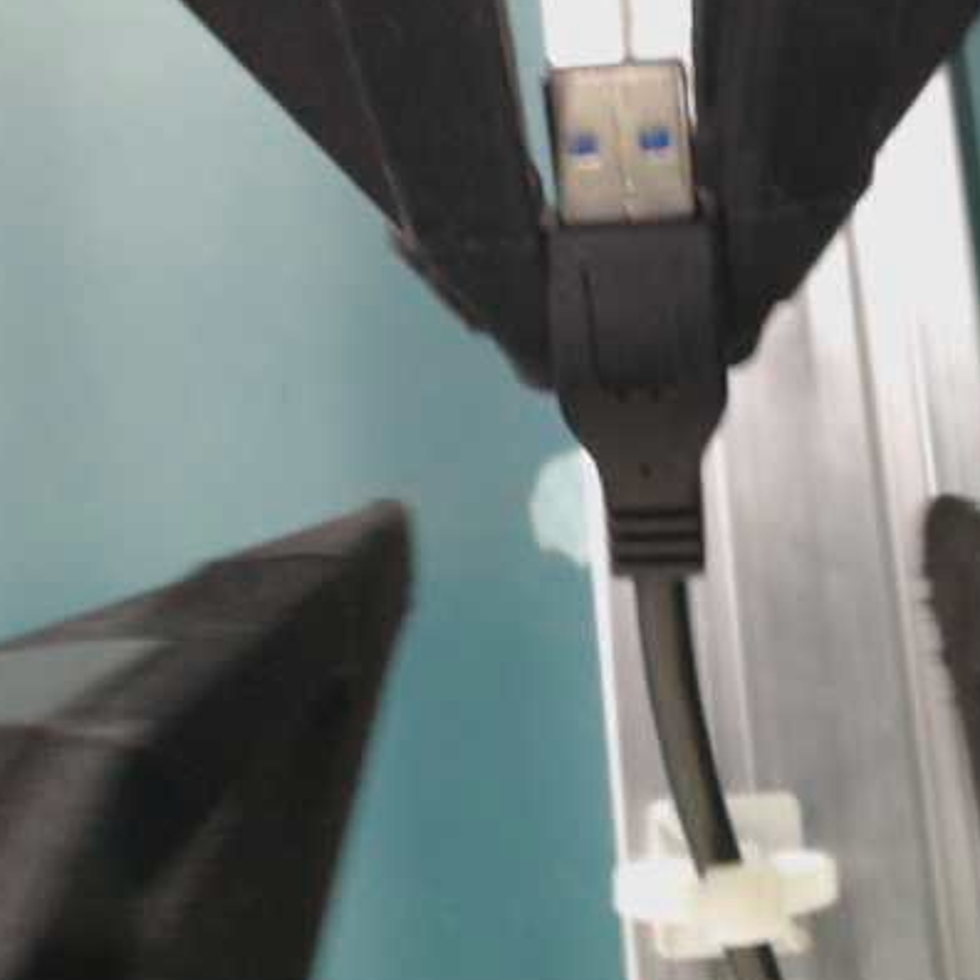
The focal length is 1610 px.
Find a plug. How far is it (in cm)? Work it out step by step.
Pixel: (627, 167)
Edges: (552, 149), (692, 135)
Size in pixels = √((692 - 552)² + (149 - 135)²) = 141 px
Actual size ≈ 1.3 cm
Depth = focal length · actual size / size in pixels = 1610 · 1.3 / 141 = 14.8 cm
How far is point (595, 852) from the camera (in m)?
0.242
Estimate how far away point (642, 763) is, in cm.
22.1
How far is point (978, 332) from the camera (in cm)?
24.0
